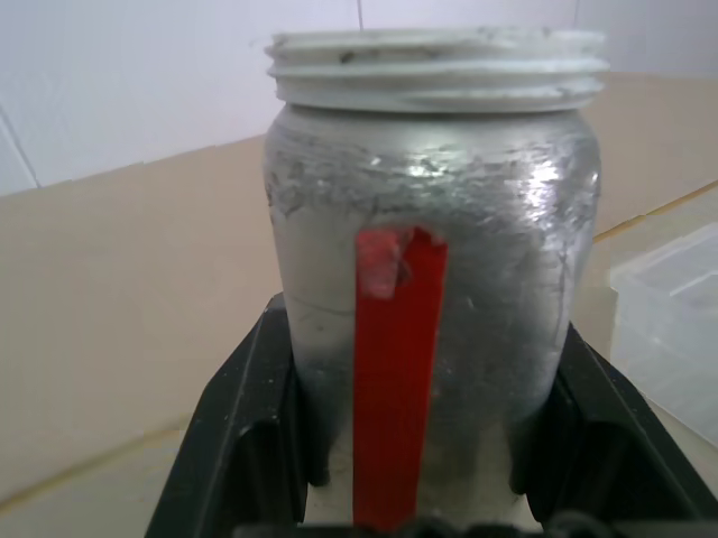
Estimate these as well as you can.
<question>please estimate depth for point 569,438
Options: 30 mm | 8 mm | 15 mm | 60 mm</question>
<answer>60 mm</answer>
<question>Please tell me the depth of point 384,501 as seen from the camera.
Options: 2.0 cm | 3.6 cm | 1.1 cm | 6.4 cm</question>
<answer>6.4 cm</answer>
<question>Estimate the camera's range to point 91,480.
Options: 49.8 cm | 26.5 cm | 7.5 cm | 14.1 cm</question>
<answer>14.1 cm</answer>
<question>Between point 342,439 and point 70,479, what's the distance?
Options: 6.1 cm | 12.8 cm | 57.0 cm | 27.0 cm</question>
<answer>12.8 cm</answer>
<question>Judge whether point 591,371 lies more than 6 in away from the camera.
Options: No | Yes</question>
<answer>No</answer>
